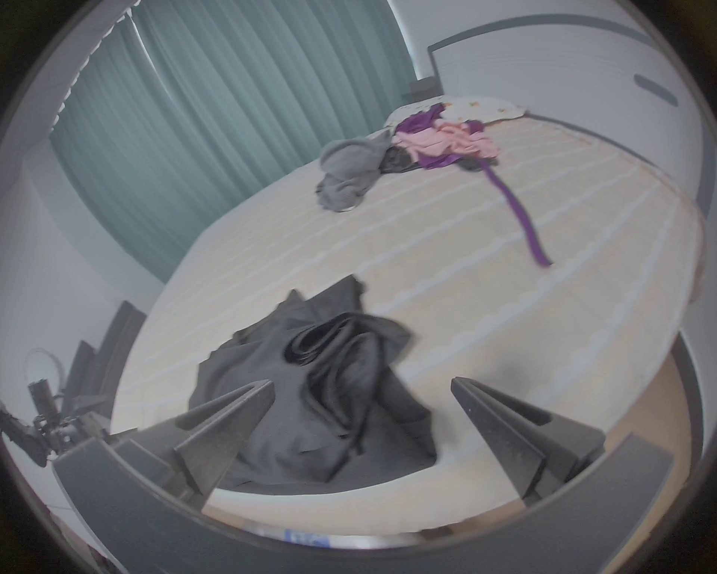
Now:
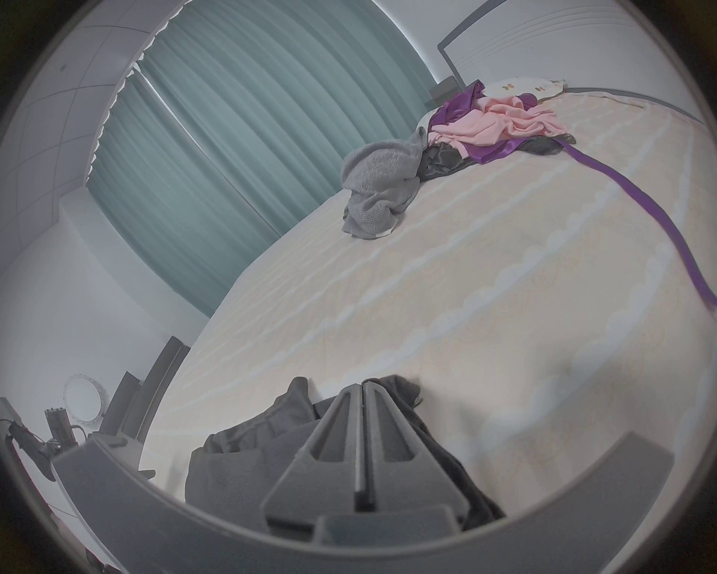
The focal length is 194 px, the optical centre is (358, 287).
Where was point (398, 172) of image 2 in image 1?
[364, 166]
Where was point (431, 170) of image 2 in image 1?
[388, 167]
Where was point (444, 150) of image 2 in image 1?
[401, 153]
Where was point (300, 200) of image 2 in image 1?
[265, 167]
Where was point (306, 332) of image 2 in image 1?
[292, 269]
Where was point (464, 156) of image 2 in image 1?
[414, 160]
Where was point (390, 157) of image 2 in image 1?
[359, 153]
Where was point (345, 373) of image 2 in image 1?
[323, 284]
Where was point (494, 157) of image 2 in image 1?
[436, 165]
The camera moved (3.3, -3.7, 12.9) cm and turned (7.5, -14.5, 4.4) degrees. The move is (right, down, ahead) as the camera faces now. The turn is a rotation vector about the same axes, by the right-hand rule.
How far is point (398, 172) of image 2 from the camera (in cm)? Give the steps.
Match in image 1: (364, 166)
Lens distortion: too large to triangulate
Depth by eye ≈ 29.9 cm
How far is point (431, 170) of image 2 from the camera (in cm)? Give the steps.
Match in image 1: (388, 167)
Lens distortion: too large to triangulate
Depth by eye ≈ 32.9 cm
